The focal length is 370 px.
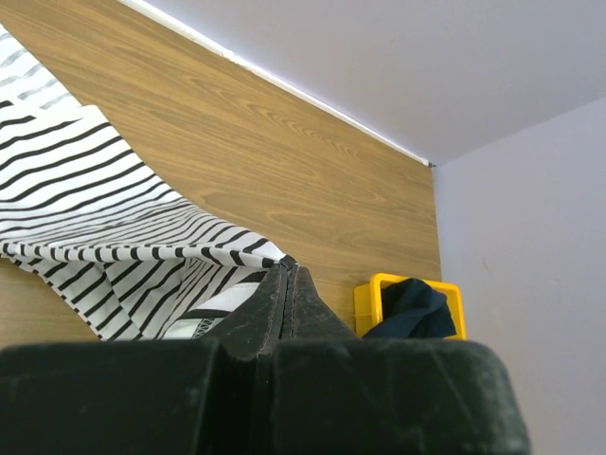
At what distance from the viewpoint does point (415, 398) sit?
0.031 meters

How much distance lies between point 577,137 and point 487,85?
208 mm

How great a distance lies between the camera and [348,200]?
2.191 ft

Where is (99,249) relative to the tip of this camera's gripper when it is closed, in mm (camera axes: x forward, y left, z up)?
(181, 179, 1)

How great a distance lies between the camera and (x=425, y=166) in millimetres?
871

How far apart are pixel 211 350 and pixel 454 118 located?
0.798 meters

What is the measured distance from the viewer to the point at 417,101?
2.253ft

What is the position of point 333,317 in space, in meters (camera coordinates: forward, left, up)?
(0.092, -0.007, -0.021)

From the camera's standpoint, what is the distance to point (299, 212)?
0.586 metres

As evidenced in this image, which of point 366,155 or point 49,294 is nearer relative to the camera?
point 49,294

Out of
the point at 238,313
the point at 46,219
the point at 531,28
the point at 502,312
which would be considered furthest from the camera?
the point at 502,312

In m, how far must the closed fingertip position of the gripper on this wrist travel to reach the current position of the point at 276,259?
0.024

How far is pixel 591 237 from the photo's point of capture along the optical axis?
0.637m

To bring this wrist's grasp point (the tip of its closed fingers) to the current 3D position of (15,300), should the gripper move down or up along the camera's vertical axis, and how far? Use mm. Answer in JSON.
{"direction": "down", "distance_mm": 46}

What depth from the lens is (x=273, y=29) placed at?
541 millimetres

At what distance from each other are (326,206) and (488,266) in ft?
1.283

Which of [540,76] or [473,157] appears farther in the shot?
[473,157]

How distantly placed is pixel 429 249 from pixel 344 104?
35.2 centimetres

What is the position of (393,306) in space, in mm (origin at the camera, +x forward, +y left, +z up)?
(588, -140, -117)

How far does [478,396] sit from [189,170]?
1.610 feet

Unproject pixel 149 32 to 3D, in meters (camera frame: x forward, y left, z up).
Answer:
(0.493, 0.211, 0.269)

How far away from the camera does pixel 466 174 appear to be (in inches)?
33.32

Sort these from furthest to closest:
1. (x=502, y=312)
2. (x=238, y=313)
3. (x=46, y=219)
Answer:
(x=502, y=312)
(x=46, y=219)
(x=238, y=313)

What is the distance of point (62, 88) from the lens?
40.6cm

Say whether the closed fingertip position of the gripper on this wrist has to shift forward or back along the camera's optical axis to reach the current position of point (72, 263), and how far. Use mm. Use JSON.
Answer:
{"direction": "forward", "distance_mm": 211}

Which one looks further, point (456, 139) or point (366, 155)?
point (456, 139)

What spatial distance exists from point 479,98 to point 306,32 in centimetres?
34.4
